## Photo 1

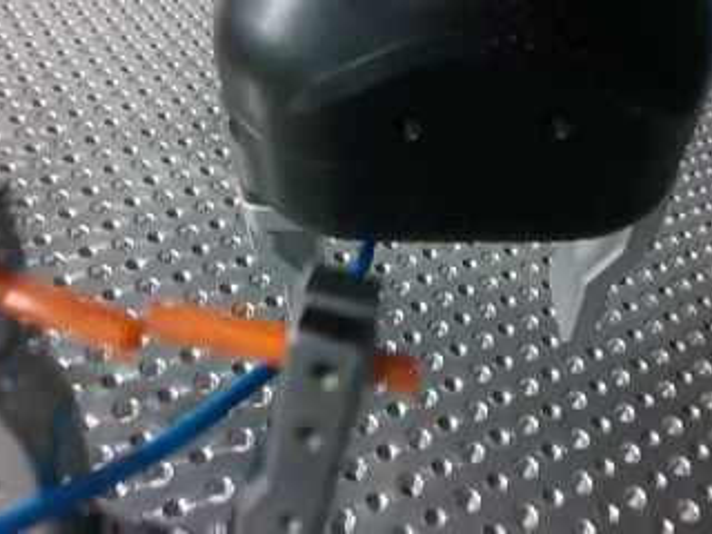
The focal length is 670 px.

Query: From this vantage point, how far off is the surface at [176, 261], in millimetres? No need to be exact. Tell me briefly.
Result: 293 millimeters.
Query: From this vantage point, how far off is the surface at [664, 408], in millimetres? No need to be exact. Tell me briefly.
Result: 273 millimeters or so.
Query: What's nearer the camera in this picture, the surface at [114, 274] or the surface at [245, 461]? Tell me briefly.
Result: The surface at [245, 461] sits closer.
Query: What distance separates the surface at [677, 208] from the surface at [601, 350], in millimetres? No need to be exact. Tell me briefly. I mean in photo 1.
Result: Somewhere around 156 millimeters.
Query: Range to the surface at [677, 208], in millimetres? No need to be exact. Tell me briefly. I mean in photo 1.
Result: That's 403 millimeters.
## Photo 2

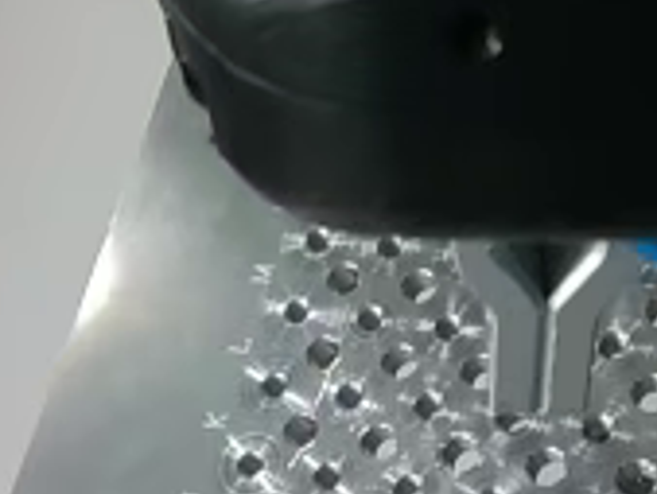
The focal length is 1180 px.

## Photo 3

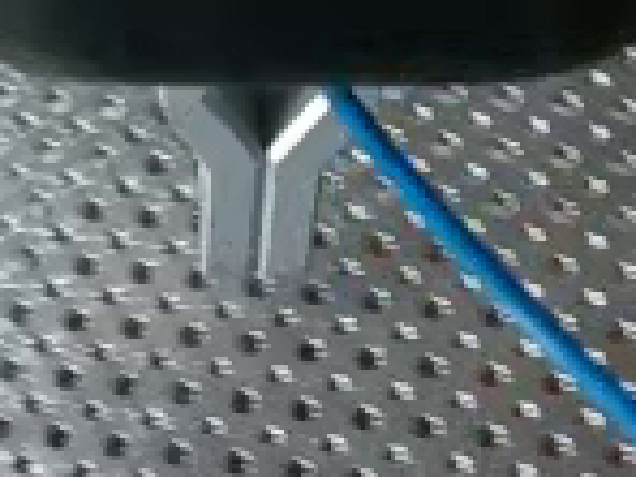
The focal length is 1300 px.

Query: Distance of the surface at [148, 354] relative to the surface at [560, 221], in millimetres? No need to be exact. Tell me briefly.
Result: My estimate is 148 millimeters.
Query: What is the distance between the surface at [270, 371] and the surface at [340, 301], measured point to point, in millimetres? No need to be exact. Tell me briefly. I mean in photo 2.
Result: Estimated: 24 millimeters.
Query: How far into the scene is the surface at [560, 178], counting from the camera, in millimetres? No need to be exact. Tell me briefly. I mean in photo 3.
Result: It's about 463 millimeters away.
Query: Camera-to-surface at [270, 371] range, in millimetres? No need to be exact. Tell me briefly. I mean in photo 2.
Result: About 290 millimeters.
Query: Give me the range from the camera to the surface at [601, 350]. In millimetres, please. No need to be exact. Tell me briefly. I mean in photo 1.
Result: I'd say 294 millimeters.
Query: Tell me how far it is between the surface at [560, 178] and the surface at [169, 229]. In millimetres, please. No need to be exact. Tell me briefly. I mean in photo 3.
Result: approx 136 millimeters
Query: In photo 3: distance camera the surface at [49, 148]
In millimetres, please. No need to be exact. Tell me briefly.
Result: That's 462 millimeters.
